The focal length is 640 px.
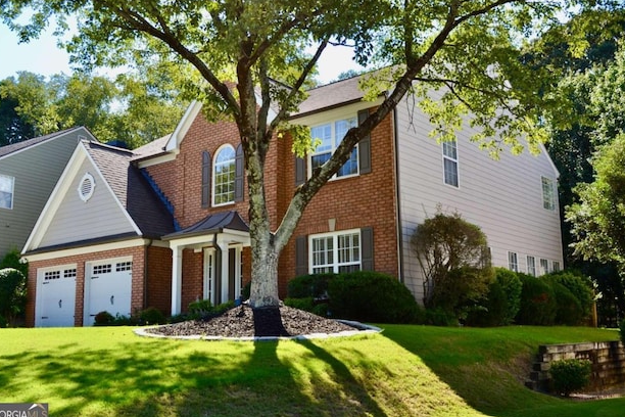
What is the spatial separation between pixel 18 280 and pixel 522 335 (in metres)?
19.0

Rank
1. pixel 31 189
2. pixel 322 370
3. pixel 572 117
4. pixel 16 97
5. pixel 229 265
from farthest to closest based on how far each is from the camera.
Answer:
1. pixel 16 97
2. pixel 31 189
3. pixel 229 265
4. pixel 572 117
5. pixel 322 370

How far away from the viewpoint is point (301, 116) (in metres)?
19.3

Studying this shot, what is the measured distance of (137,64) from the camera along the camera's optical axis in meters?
15.3

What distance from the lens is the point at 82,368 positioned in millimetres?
8424

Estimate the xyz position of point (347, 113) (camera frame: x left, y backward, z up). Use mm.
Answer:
(-1026, -18587, 2751)

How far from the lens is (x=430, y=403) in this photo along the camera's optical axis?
972cm

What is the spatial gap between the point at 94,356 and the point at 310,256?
10.1 meters

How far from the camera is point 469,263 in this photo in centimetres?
1714

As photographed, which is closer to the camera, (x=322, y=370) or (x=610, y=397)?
(x=322, y=370)

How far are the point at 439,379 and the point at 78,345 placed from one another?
5948 mm

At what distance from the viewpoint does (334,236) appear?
18613 mm

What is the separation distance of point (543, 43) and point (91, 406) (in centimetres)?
1275

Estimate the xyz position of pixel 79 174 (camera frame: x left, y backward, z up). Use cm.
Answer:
(881, -2409, 129)

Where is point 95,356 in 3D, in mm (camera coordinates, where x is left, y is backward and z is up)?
(3154, -9283, -2144)

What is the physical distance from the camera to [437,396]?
10.0 meters

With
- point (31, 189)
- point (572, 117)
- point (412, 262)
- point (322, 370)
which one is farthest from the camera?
point (31, 189)

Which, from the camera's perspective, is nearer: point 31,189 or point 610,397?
point 610,397

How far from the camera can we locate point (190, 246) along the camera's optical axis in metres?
20.9

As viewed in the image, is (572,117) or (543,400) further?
(572,117)

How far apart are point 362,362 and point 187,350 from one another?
2733 millimetres

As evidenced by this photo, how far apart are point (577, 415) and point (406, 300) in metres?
6.84

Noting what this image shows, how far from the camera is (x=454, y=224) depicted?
17.3 m
